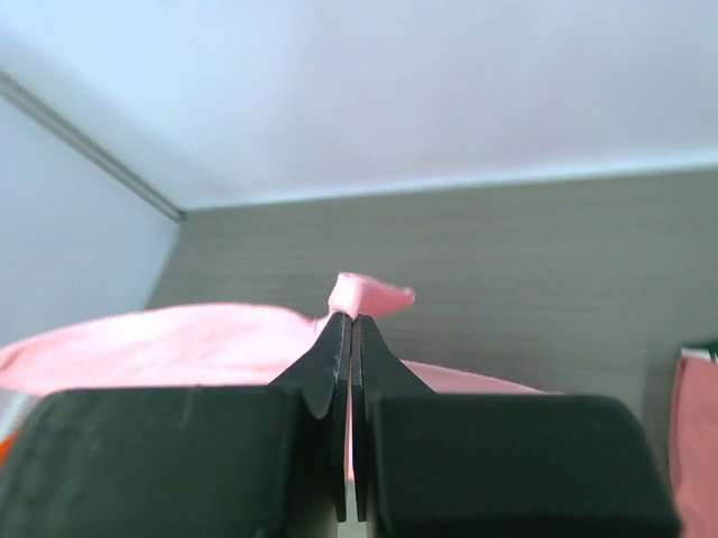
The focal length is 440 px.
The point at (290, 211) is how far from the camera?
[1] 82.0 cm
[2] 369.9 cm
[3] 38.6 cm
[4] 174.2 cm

1

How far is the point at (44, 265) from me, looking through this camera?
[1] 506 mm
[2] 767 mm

2

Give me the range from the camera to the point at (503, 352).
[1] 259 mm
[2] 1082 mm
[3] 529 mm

3

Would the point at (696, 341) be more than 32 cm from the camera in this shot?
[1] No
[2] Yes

2

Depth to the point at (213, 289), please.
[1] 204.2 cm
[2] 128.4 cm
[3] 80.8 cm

3

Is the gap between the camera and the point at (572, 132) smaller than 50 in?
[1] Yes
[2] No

1

